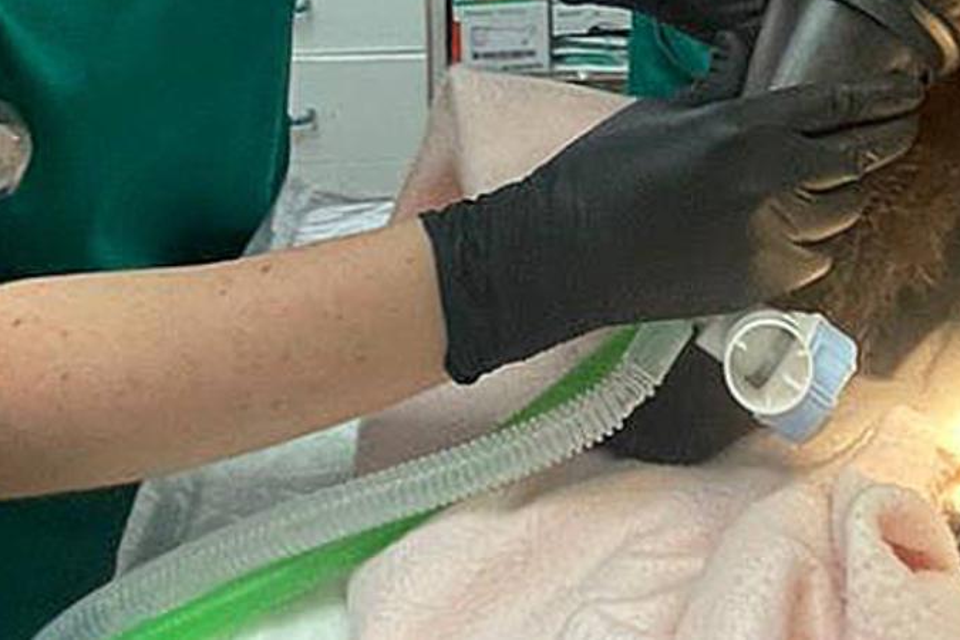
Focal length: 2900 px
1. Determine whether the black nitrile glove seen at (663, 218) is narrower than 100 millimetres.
yes
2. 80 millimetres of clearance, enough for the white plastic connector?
yes
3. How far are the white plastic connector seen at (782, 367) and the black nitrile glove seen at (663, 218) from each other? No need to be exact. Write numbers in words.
seventy-seven millimetres
